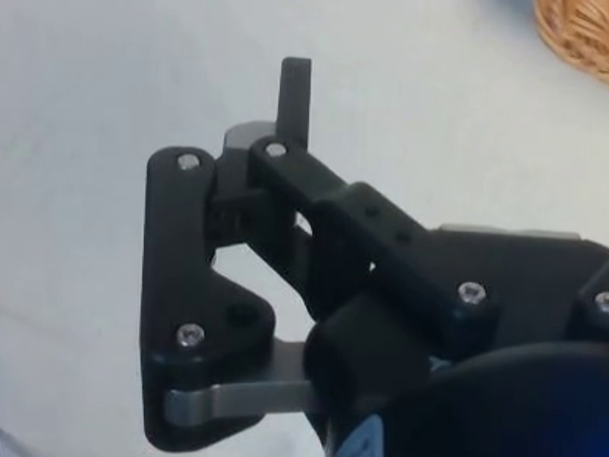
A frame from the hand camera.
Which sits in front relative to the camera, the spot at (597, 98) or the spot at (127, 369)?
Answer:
The spot at (597, 98) is nearer the lens.
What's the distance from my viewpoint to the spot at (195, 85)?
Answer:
Estimated at 55.1 cm.
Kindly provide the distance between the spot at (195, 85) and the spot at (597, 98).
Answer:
Approximately 23.3 cm.
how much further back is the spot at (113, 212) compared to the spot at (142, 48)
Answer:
That's about 8.6 cm.
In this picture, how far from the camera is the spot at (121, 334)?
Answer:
The depth is 70.5 cm.
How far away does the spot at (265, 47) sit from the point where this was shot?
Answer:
The camera is 53.0 cm from the spot at (265, 47).
